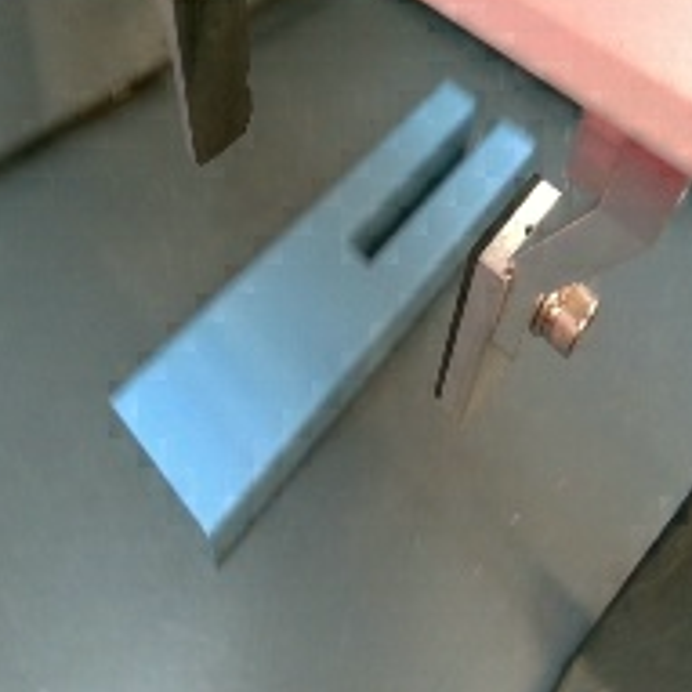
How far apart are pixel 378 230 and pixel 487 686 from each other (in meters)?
0.106

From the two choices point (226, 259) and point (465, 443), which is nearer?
point (465, 443)

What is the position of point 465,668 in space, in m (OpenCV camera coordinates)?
(0.028, 0.057, 0.134)

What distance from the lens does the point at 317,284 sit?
16.4 centimetres

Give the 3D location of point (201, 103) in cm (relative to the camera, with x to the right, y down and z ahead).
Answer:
(-3.8, -4.8, 14.6)

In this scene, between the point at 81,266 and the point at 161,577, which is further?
the point at 81,266

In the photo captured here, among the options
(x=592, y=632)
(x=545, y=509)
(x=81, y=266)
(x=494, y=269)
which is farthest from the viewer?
(x=81, y=266)

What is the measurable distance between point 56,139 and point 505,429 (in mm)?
176

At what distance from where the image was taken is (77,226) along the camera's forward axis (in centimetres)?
18.6

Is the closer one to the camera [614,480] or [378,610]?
[378,610]

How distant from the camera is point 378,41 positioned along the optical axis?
0.252 m

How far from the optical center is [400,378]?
0.560 ft

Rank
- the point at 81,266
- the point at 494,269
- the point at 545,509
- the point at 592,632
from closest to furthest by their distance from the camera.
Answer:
the point at 494,269
the point at 592,632
the point at 545,509
the point at 81,266

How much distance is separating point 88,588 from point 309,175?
5.05 inches

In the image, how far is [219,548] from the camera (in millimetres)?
136

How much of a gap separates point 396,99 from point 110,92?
0.371ft

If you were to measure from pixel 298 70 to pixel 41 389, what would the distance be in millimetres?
143

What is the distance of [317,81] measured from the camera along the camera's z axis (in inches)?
9.25

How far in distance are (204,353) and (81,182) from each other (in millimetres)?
86

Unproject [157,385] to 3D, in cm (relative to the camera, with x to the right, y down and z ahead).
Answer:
(-4.9, 0.8, 14.3)

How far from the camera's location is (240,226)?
193 mm

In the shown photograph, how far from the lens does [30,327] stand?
16.5 cm

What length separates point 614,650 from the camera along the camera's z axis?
0.128 meters
